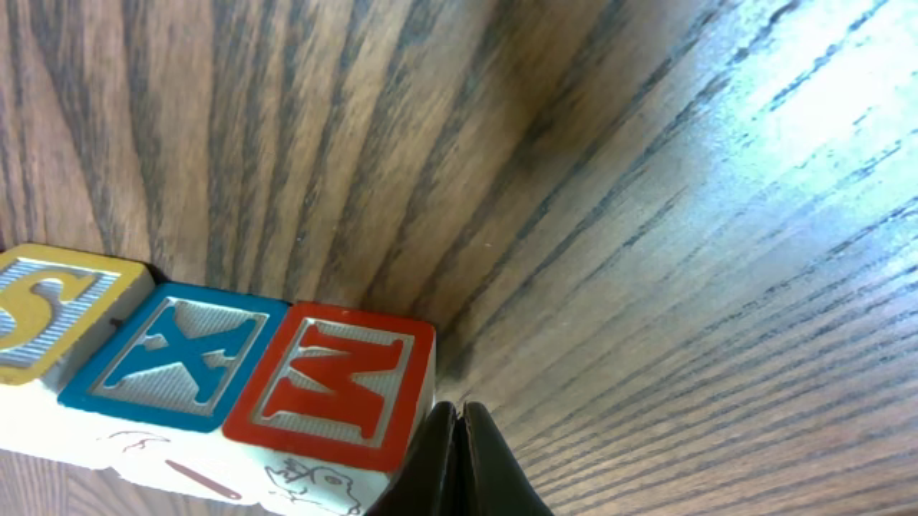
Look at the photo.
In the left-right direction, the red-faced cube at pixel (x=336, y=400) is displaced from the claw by 2 cm left.
